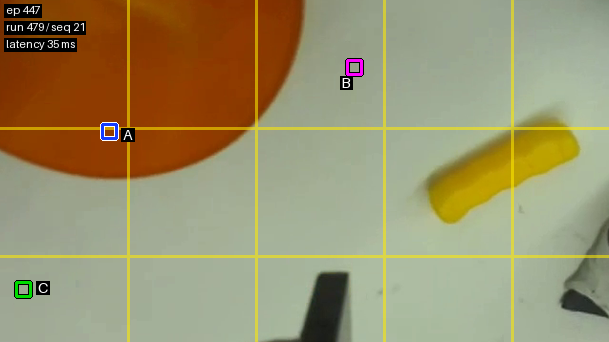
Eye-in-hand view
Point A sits 6.3 inches from the camera.
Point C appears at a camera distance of 10.3 inches.
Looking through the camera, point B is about 8.9 inches away.
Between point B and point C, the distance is 5.6 inches.
